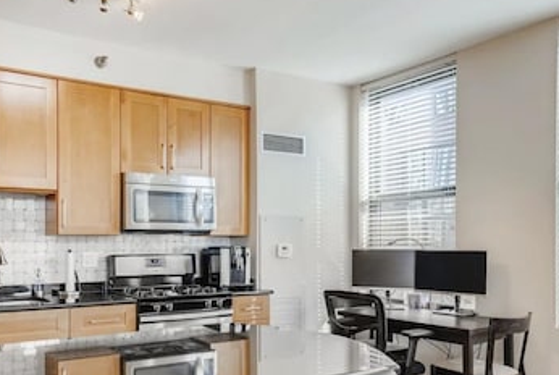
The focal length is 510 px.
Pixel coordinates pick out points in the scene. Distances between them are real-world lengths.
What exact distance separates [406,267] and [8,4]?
11.3 feet

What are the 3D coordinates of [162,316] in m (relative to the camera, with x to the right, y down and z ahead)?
(-0.83, 0.91, 3.45)

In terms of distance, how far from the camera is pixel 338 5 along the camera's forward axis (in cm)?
345

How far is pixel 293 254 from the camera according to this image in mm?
4605

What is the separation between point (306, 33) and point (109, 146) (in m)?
1.64

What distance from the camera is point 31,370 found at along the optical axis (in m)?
1.38

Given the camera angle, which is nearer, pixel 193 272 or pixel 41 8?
pixel 41 8

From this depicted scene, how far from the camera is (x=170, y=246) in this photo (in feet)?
13.9

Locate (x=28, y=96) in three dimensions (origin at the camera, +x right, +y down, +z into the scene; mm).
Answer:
(-1737, -638, 3369)

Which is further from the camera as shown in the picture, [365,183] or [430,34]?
[365,183]

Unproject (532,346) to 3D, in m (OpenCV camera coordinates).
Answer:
(1.69, 1.10, 3.72)

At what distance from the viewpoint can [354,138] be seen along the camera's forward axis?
5.16 metres

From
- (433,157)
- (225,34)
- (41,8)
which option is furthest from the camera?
(433,157)

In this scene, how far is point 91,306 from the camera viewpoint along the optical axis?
3187 millimetres

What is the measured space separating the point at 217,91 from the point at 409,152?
1.74 metres

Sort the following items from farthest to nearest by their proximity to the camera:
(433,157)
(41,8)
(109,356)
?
(433,157) → (41,8) → (109,356)

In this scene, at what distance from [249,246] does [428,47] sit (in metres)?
2.08

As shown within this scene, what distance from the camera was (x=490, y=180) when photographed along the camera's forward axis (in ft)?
13.4

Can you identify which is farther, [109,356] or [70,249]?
[70,249]

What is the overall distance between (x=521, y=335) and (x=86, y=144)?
132 inches

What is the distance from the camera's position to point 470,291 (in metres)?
3.85

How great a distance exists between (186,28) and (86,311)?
2.08 metres

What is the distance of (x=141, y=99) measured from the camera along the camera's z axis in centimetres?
394
